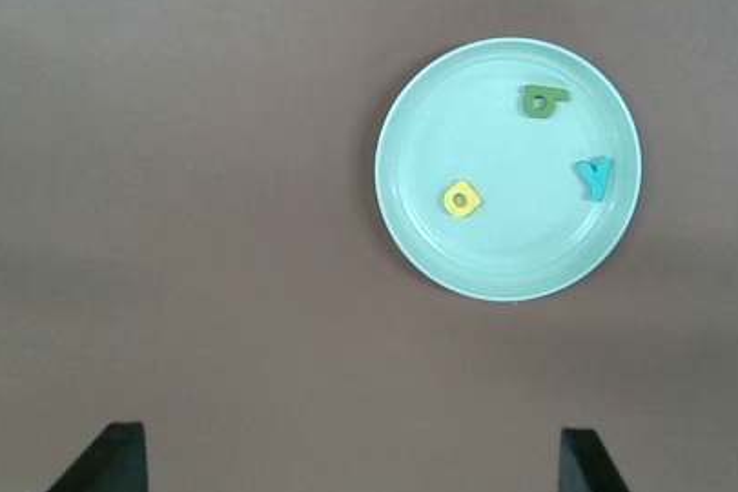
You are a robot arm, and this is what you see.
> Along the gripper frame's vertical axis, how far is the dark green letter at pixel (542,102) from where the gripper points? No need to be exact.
Estimate: 8 cm up.
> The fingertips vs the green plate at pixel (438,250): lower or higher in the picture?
In the picture, the fingertips appear lower than the green plate at pixel (438,250).
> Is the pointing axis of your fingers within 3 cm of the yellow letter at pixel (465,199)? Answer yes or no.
No
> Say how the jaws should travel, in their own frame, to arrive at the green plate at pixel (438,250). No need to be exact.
Move 4 cm right, 4 cm down and 39 cm forward.
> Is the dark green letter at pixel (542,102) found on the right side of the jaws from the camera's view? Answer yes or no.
Yes
